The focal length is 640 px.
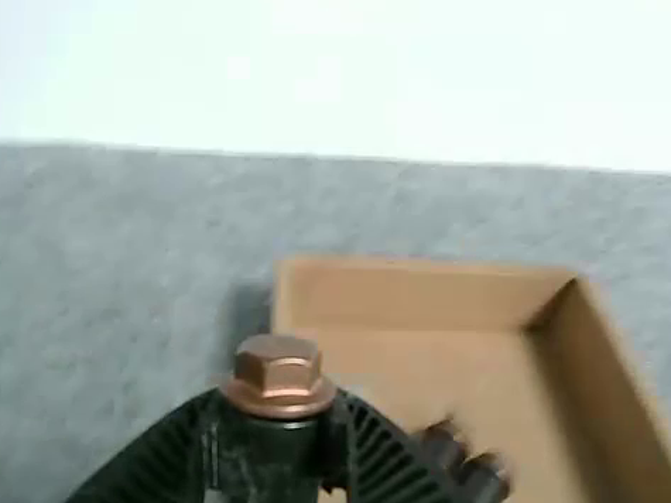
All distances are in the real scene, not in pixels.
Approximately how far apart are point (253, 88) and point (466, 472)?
0.307m

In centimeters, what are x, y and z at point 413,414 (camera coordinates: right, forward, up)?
(3.6, 29.1, -7.5)

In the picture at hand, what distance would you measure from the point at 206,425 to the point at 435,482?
0.040m

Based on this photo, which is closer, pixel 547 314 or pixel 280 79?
pixel 547 314

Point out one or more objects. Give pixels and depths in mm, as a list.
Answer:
- upright sleeved bolt [277, 376]: 110 mm
- cardboard box [578, 368]: 314 mm

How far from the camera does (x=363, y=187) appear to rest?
0.459m

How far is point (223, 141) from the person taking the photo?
1.548 feet

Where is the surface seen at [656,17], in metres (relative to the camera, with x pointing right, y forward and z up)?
(0.231, 0.479, 0.168)

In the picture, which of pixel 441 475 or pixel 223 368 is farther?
pixel 223 368

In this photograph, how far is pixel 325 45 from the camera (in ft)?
1.468

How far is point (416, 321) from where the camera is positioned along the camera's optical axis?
0.335 meters

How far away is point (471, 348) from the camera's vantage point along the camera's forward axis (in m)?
0.332

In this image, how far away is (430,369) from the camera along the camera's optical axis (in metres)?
0.316

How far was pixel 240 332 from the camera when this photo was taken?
1.049 feet

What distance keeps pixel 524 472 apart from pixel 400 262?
0.112 meters

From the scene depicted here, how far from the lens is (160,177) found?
431 mm

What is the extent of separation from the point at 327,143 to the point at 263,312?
193mm

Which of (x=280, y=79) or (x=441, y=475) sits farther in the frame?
(x=280, y=79)
